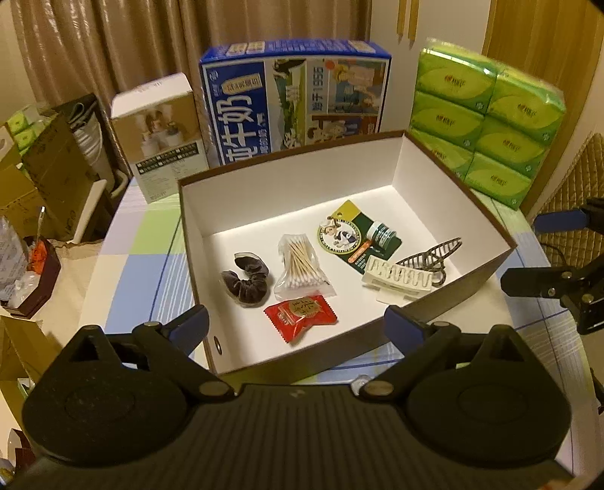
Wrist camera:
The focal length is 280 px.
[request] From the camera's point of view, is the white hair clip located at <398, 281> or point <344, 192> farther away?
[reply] Point <344, 192>, by depth.
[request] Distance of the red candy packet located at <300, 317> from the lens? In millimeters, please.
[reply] The depth is 300 mm.
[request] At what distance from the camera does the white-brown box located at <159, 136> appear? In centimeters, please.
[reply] Maybe 37.8 cm.
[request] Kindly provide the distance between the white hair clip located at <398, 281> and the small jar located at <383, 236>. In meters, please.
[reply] Close to 0.081 m.
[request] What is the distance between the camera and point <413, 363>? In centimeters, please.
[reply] Roughly 7.0 cm from the viewpoint.
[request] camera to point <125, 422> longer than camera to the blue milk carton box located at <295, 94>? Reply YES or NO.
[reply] NO.
